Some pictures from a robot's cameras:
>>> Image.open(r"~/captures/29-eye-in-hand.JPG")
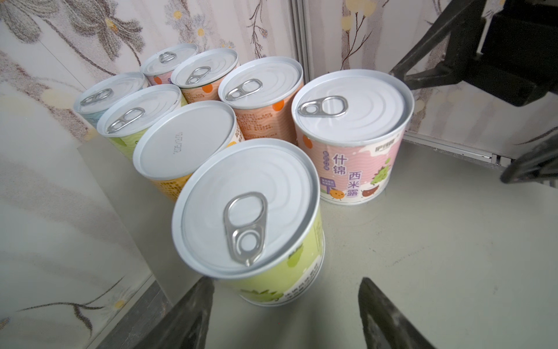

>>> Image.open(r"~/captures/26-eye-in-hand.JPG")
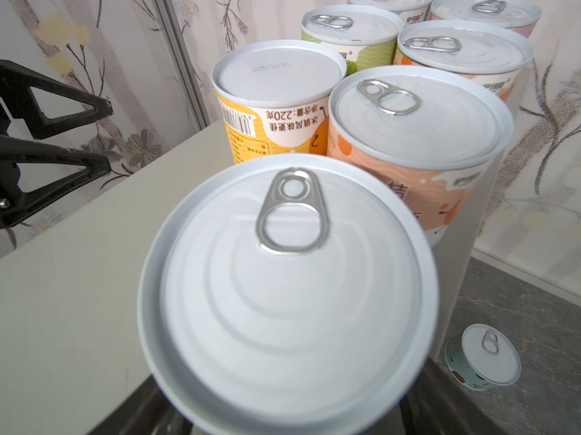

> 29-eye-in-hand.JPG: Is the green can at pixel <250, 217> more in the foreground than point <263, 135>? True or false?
True
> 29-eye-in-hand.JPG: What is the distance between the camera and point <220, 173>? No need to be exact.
The distance between the lens and point <220, 173> is 11 cm.
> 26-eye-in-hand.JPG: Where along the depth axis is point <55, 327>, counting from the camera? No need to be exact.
The estimated depth of point <55, 327> from the camera is 12 cm.
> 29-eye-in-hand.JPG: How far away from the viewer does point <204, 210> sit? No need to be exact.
Measured from the camera, point <204, 210> is 10 cm away.
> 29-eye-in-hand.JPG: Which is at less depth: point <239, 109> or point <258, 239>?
Checking point <239, 109> against point <258, 239>, the one with less depth is point <258, 239>.
